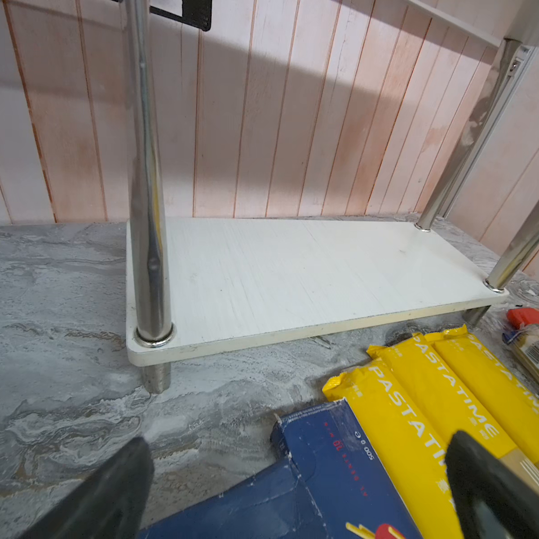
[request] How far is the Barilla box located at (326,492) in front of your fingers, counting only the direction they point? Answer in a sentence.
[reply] The approach-axis offset between the TCP and the Barilla box located at (326,492) is 6.0 centimetres.
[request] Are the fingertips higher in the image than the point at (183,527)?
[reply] Yes.
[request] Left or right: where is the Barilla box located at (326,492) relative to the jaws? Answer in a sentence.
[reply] Relative to the end effector, the Barilla box located at (326,492) falls on the right.
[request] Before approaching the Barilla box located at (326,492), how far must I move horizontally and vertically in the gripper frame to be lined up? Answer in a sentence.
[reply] In gripper coordinates, pointing the fingers straight at the Barilla box located at (326,492) calls for a shift of 1.9 centimetres right and 13.1 centimetres down.
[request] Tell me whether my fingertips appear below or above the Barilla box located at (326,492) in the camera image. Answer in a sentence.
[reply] In the camera image, the fingertips are above the Barilla box located at (326,492).
